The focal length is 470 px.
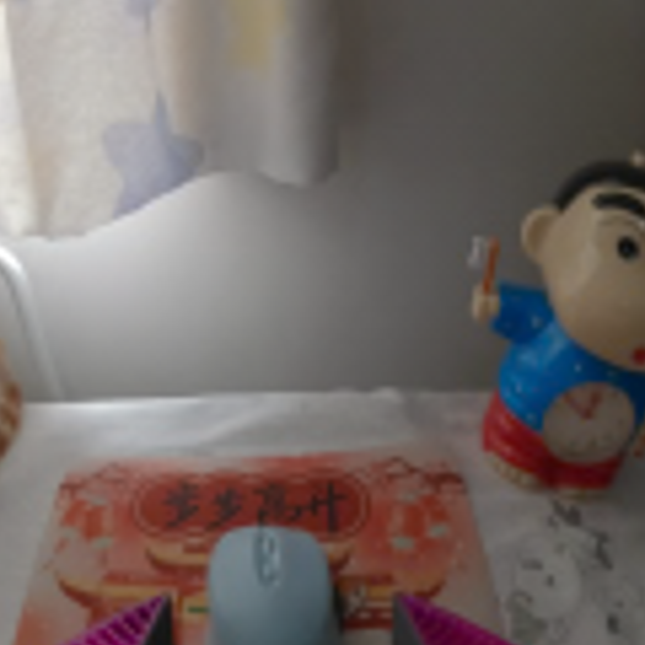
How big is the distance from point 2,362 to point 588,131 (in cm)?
64.1

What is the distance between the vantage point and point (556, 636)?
19.0 centimetres

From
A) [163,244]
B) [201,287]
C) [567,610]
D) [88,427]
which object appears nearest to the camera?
[567,610]

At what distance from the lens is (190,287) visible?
0.542m

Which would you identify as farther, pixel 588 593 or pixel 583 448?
pixel 583 448

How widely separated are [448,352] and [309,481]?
1.275 feet

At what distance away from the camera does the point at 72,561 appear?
0.210 m

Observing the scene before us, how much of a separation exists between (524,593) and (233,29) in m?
0.514

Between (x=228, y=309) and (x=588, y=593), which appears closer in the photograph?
(x=588, y=593)

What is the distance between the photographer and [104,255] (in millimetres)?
503

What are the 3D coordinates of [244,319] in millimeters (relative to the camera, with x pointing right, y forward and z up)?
(-95, 573, 5)

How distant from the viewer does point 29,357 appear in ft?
1.755

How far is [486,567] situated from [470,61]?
45.8 centimetres

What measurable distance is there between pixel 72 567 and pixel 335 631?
0.150 meters

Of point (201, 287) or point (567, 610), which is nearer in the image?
point (567, 610)

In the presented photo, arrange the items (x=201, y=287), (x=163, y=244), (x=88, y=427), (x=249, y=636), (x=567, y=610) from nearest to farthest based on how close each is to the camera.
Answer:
1. (x=249, y=636)
2. (x=567, y=610)
3. (x=88, y=427)
4. (x=163, y=244)
5. (x=201, y=287)

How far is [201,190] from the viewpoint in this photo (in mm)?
481

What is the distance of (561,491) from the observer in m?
0.281

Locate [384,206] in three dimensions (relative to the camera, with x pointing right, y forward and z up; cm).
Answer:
(6.8, 50.7, 12.9)

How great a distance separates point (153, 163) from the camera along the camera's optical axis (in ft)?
1.288

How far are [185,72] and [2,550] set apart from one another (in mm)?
431

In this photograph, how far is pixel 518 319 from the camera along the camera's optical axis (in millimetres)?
277

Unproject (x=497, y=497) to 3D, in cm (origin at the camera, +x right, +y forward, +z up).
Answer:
(11.6, 27.6, -10.8)
